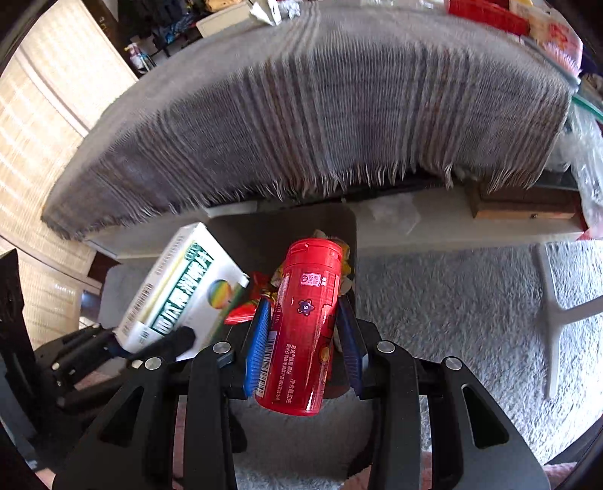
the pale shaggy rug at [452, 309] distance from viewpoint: 0.355 m
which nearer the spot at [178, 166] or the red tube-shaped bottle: the red tube-shaped bottle
